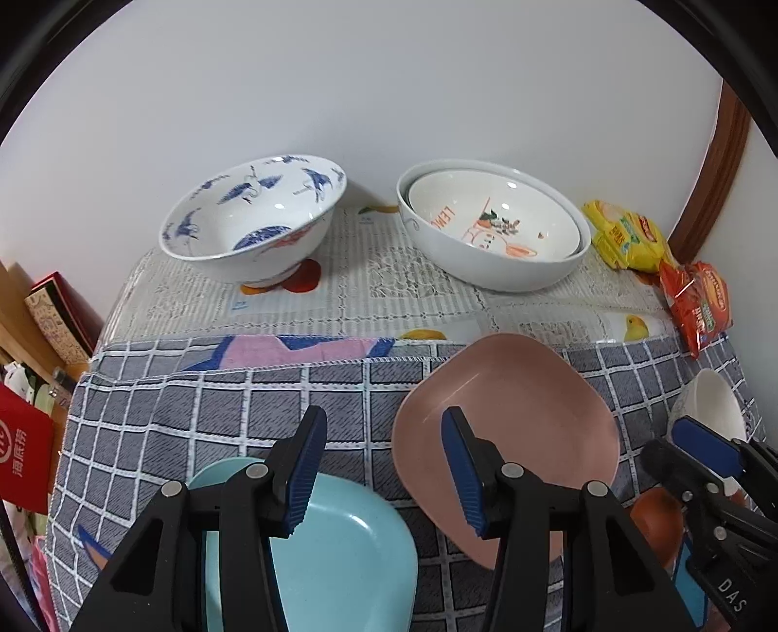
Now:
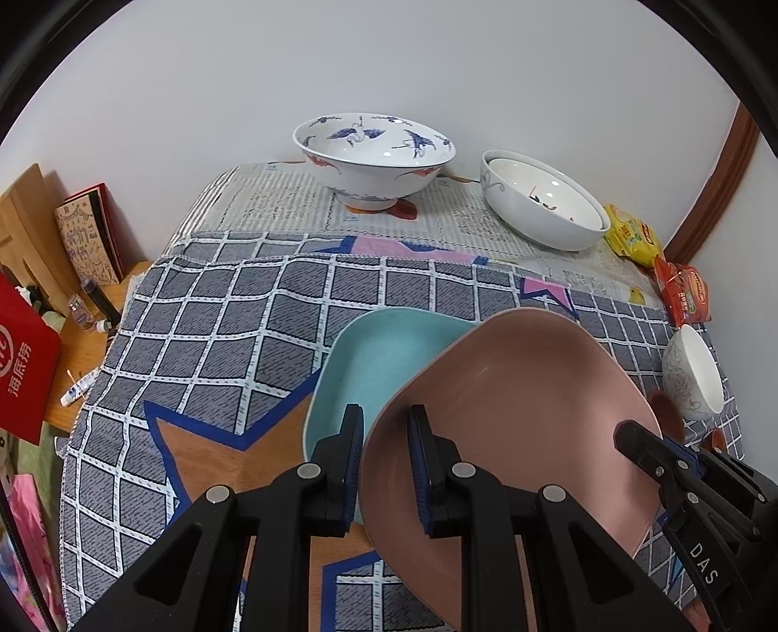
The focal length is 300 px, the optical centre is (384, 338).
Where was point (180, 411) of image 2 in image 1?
[97, 540]
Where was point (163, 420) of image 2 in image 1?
[89, 544]
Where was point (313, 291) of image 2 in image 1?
[182, 423]
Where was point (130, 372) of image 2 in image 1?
[71, 492]
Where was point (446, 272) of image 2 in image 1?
[324, 379]
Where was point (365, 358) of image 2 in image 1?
hidden
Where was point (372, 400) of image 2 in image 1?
hidden
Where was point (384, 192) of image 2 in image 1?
[256, 274]
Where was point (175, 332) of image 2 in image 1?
[94, 459]
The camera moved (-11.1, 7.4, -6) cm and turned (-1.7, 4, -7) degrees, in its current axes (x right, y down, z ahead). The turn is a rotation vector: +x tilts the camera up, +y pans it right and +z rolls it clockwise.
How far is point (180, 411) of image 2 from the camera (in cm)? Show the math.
In image 1: (97, 540)
Lens distortion: too large to triangulate
Depth ~ 14.9 cm
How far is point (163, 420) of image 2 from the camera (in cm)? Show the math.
In image 1: (89, 544)
Lens distortion: too large to triangulate
Depth ~ 14.2 cm
